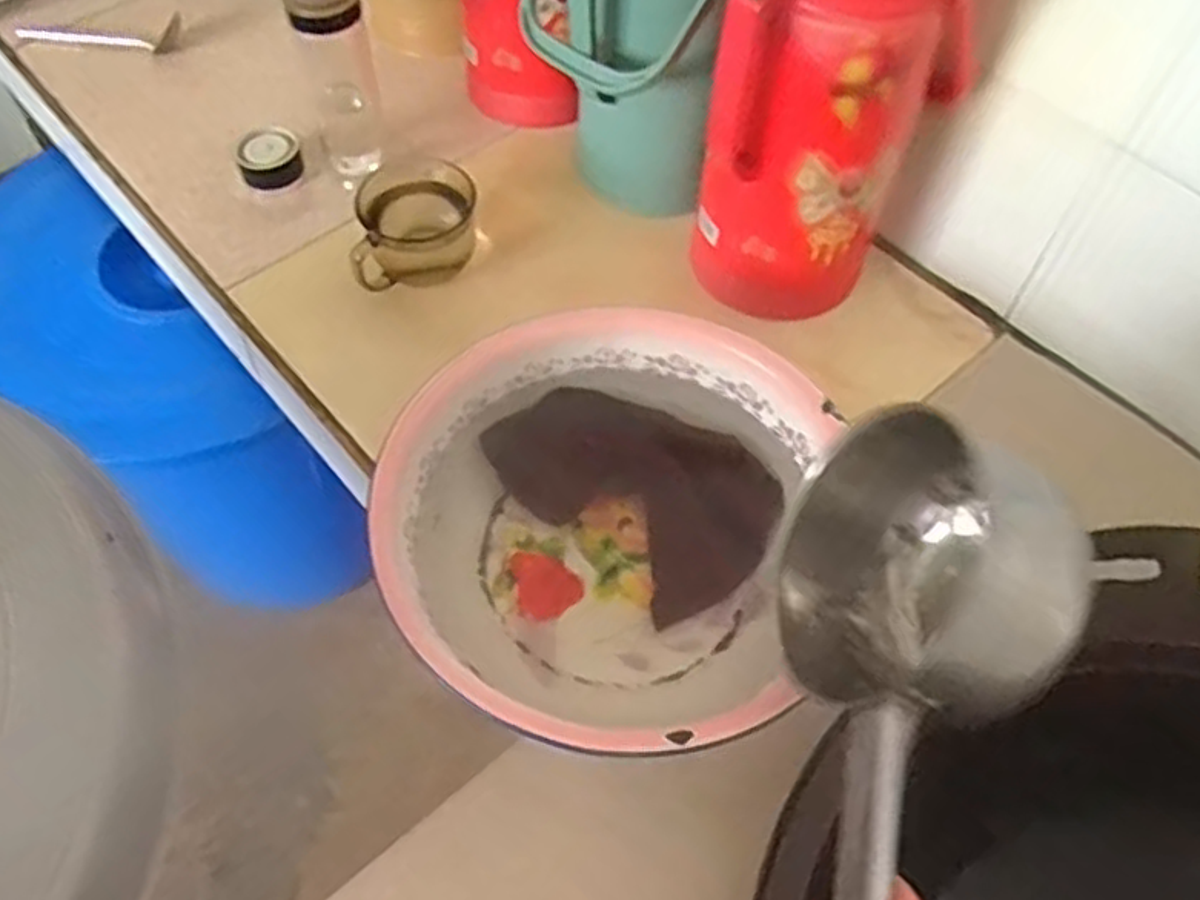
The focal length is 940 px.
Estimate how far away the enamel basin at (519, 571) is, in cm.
66.5
